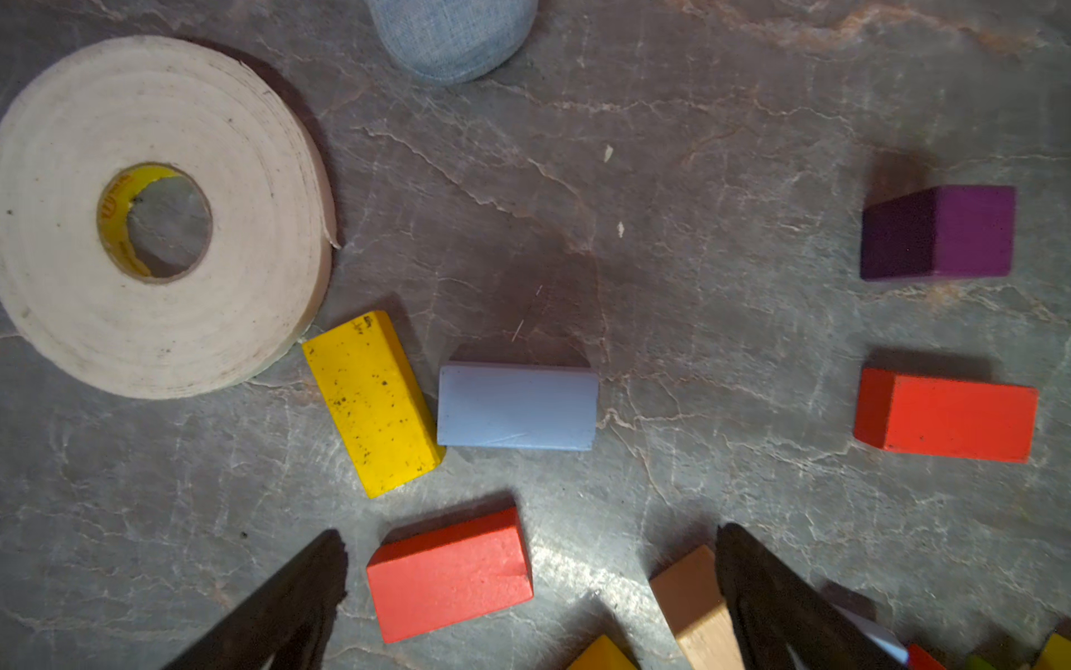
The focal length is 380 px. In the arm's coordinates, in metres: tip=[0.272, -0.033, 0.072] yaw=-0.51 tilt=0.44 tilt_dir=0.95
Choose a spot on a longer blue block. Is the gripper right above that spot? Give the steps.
Longer blue block: pixel (503, 406)
Where the gripper would land: (524, 455)
Offset right in the image: about -0.007 m
Offset up in the image: about 0.023 m
Image right, in the arm's axes = (cos(yaw), sin(yaw)) = (cos(-0.51), sin(-0.51)) = (0.873, -0.488)
Image up, in the arm's axes = (-sin(yaw), cos(yaw)) = (0.488, 0.873)
Move = offset right * image right + offset up * image up = -0.007 * (0.873, -0.488) + 0.023 * (0.488, 0.873) = (0.005, 0.023) m
New position = tip + move = (0.272, -0.033) + (0.005, 0.023) = (0.277, -0.010) m
Length of the move = sqrt(0.005^2 + 0.023^2) = 0.024 m
Lined up (within 0.02 m)? 0.024 >= 0.02, so no
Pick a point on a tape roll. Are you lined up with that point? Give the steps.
Tape roll: pixel (143, 110)
Where the gripper would land: (524, 455)
Offset right in the image: about -0.138 m
Offset up in the image: about 0.126 m
Image right, in the arm's axes = (cos(yaw), sin(yaw)) = (cos(-0.51), sin(-0.51)) = (0.873, -0.488)
Image up, in the arm's axes = (-sin(yaw), cos(yaw)) = (0.488, 0.873)
Move = offset right * image right + offset up * image up = -0.138 * (0.873, -0.488) + 0.126 * (0.488, 0.873) = (-0.059, 0.177) m
New position = tip + move = (0.272, -0.033) + (-0.059, 0.177) = (0.213, 0.144) m
Length of the move = sqrt((-0.059)^2 + 0.177^2) = 0.187 m
Lined up (within 0.02 m)? 0.187 >= 0.02, so no
